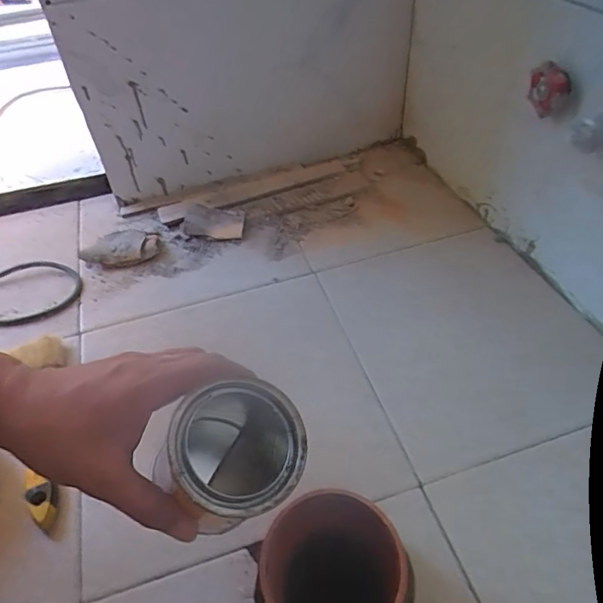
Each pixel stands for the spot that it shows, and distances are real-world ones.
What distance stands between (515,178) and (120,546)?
22.03 inches

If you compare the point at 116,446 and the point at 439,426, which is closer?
the point at 116,446

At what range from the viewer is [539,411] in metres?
0.462

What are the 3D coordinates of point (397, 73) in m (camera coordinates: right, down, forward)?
(0.141, -0.334, 0.711)

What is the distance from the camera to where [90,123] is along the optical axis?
648 mm

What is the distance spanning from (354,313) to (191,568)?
305mm

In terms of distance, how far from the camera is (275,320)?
57.3 centimetres

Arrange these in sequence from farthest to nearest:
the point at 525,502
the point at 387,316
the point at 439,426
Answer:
the point at 387,316 → the point at 439,426 → the point at 525,502

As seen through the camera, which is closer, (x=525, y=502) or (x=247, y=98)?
(x=525, y=502)

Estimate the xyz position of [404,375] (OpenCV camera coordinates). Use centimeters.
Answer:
(10.7, 7.6, 50.3)

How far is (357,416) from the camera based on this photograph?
0.479 meters

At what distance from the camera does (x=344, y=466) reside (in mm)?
448

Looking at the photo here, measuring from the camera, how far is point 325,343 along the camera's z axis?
21.35 inches

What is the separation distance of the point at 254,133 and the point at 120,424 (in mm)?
556

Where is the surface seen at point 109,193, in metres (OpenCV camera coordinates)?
(-0.306, -0.173, 0.773)

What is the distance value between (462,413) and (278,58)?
0.484 meters

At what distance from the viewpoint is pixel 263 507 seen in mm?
278

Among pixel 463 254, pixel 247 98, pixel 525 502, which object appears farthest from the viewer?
pixel 247 98

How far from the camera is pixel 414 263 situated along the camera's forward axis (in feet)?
2.026

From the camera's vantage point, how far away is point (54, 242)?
0.705 metres

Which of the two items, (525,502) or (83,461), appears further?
(525,502)

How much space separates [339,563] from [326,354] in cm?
21.6

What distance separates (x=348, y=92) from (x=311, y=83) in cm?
6.3
